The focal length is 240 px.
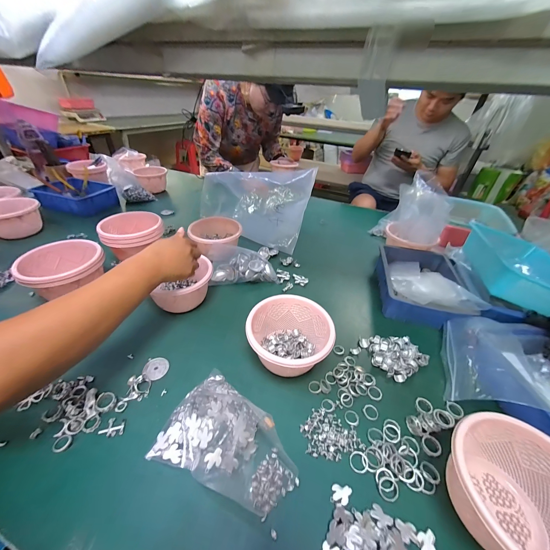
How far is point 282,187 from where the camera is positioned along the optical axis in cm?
76.2

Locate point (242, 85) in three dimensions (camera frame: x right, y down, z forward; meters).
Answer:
(-0.136, -0.784, 0.974)

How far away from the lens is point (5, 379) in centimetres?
24.4

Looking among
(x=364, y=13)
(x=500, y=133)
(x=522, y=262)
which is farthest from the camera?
(x=500, y=133)

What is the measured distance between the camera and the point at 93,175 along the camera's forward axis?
3.324ft

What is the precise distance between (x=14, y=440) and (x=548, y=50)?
781 millimetres

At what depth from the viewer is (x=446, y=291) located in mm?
504

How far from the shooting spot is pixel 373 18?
242 mm

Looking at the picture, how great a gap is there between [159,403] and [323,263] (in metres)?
0.541

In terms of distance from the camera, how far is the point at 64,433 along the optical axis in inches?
13.13

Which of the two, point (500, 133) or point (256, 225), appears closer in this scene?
point (256, 225)

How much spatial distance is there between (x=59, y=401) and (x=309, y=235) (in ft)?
2.463

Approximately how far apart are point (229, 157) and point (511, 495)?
1.404m

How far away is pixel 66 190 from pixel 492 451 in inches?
54.95

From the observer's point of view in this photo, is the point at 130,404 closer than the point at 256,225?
Yes

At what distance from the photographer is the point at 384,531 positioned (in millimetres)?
272

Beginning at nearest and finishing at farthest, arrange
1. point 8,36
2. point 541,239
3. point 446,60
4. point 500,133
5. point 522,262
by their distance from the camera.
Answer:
1. point 446,60
2. point 8,36
3. point 522,262
4. point 541,239
5. point 500,133

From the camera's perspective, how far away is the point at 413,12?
0.738ft

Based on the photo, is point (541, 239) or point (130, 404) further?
point (541, 239)

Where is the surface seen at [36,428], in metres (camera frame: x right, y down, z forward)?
(-0.341, 0.219, 0.337)

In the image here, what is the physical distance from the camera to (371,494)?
30.2 centimetres

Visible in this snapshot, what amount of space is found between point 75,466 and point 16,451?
0.276 feet

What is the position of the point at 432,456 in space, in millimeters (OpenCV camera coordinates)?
(225, 259, 337)
